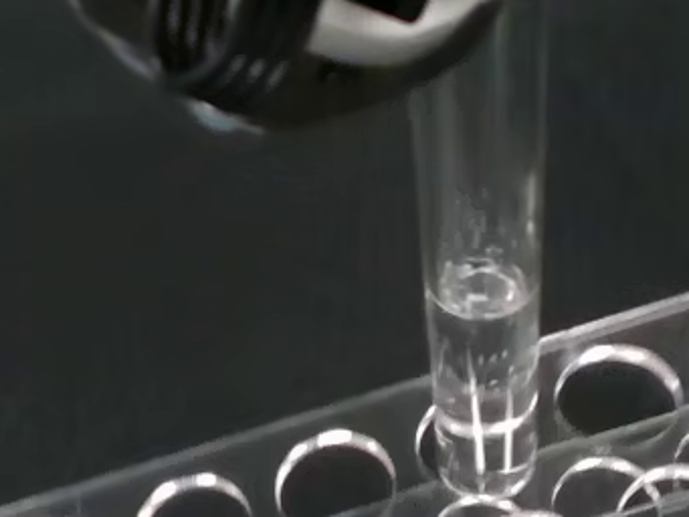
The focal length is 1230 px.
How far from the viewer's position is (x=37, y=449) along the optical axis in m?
0.301

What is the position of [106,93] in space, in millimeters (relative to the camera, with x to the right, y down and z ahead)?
(-74, -51, 388)

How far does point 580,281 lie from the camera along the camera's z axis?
0.315 m

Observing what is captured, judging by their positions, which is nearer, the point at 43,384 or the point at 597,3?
the point at 43,384

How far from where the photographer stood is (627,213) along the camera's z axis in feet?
1.080

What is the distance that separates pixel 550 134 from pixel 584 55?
1.34 inches

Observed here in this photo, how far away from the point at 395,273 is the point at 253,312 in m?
0.039

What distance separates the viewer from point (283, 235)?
1.111 ft

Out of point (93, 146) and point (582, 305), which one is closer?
point (582, 305)

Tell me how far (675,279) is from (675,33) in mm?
94

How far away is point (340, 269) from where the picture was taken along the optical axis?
32.8cm

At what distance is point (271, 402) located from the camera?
0.302 meters

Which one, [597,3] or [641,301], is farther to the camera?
[597,3]

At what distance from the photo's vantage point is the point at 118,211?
1.158 ft

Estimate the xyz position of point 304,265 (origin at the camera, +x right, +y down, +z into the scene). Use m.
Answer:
(-0.011, 0.002, 0.331)

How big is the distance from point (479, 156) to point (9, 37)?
11.13 inches

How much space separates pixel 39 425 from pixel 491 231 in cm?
16.6

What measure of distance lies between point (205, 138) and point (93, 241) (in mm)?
48

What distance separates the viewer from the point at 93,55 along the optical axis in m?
0.401

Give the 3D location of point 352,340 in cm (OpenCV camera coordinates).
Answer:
(0.2, 2.1, 31.2)

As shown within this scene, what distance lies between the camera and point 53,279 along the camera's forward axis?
13.31 inches
